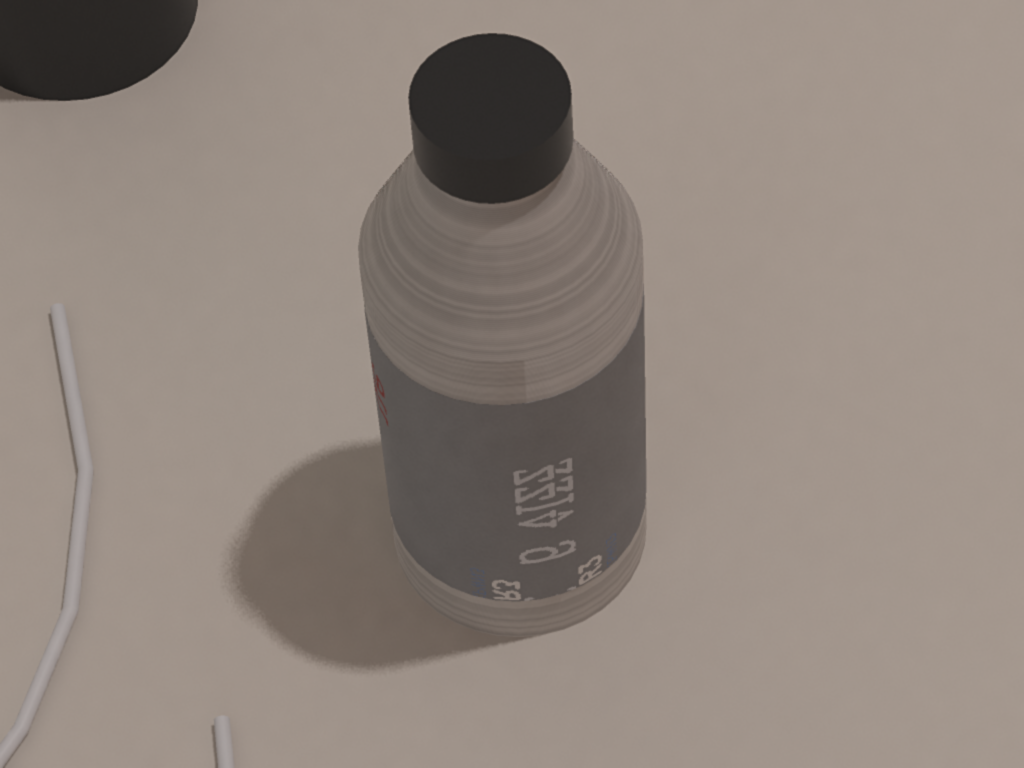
pixel <579, 299> depth value: 64.2 centimeters
Euclidean the bottle at <507, 347>–pixel <623, 189>: 4.4 centimeters
the bottle at <507, 347> camera range: 64.2 centimeters
closer one (pixel <623, 189>, pixel <630, 188>): pixel <623, 189>
